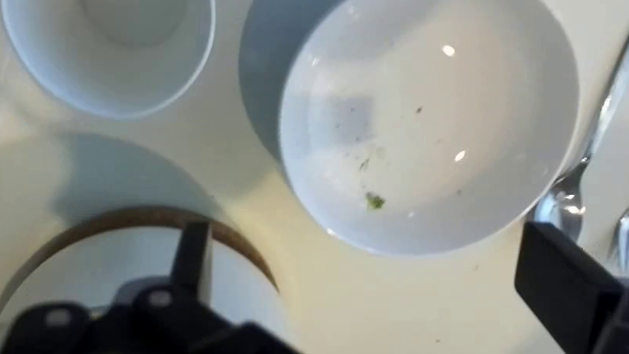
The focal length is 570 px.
From this vantage point, how far off is the spot at pixel (592, 161) (inches)? Reply in plain English. I'd say 17.0 in.
how far away is the spot at pixel (84, 201) from the camera in this shot
Give it in inches. Reply in plain English. That's 14.3 in.
What's the camera depth reading for the spot at pixel (353, 169) (inches)? Reply in plain English. The depth is 15.3 in.
Do you think the spot at pixel (257, 313) or the spot at pixel (19, 331) is closer to the camera? Reply in plain English. That's the spot at pixel (19, 331).
what depth is the spot at pixel (51, 90) at
Give it in inches. Reply in plain English. 9.1 in or so.
how far away is the spot at pixel (158, 126) from the camera in this shot
Give it in inches. Reply in plain English. 14.1 in or so.
